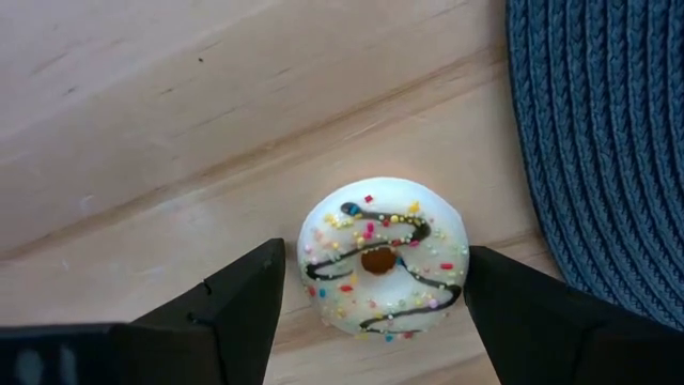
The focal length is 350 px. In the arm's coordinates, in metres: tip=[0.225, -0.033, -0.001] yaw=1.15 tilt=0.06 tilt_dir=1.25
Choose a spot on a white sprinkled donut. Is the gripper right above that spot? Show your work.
White sprinkled donut: at (382, 257)
Spot straight below the gripper: (377, 256)
Offset right in the image ≈ 0.000 m
Offset up in the image ≈ 0.005 m
Image right, in the arm's axes = (cos(yaw), sin(yaw)) = (cos(1.15), sin(1.15)) = (0.408, 0.913)
Image up, in the arm's axes = (-sin(yaw), cos(yaw)) = (-0.913, 0.408)
Move = offset right × image right + offset up × image up = 0.000 × (0.408, 0.913) + 0.005 × (-0.913, 0.408) = (-0.005, 0.002) m
New position = tip + move = (0.225, -0.033) + (-0.005, 0.002) = (0.220, -0.031) m
Distance to move = √((-0.005)² + 0.002²) = 0.005 m
Lined up (within 0.02 m)? 0.005 < 0.02, so yes
